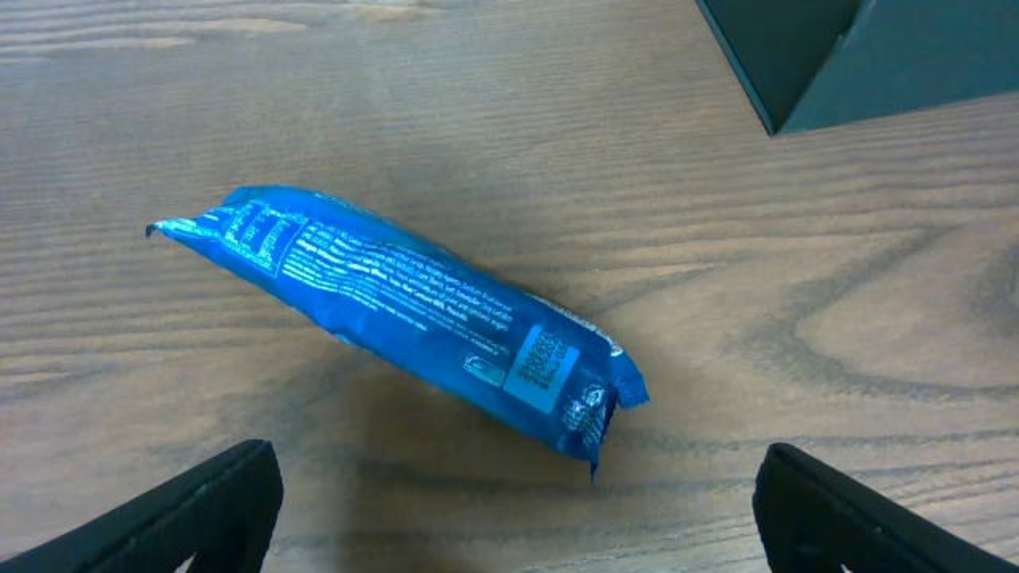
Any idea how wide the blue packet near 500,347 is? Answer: 1.7 inches
